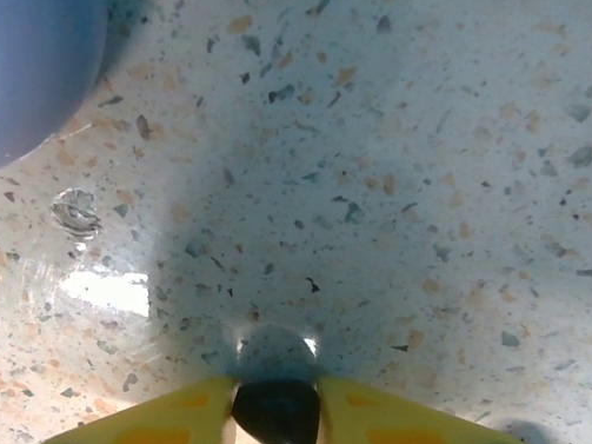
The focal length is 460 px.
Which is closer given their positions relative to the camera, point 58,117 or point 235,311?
point 58,117

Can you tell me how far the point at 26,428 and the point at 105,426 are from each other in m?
0.043

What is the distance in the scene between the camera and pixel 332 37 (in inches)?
2.65

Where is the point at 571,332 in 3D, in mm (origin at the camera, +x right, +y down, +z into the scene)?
(51, 20, 87)

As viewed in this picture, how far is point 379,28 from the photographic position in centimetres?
6.7

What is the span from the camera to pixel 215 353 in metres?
0.088

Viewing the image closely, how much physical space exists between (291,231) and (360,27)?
0.109ft

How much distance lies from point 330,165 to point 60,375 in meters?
0.068

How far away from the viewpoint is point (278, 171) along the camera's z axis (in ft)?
0.245

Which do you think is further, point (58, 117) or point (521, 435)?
point (521, 435)

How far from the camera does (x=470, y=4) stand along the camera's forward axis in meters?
0.066

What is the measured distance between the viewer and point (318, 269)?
82 millimetres

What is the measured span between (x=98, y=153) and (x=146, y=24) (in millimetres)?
22

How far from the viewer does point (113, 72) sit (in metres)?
0.069

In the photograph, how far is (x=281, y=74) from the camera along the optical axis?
6.9cm

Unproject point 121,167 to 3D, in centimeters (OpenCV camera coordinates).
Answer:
(-2.9, -0.9, 7.4)

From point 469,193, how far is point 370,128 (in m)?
0.020

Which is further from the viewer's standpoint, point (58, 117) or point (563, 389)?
point (563, 389)

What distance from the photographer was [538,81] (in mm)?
70

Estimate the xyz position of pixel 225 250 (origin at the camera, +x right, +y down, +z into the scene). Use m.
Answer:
(-0.012, 0.005, 0.080)
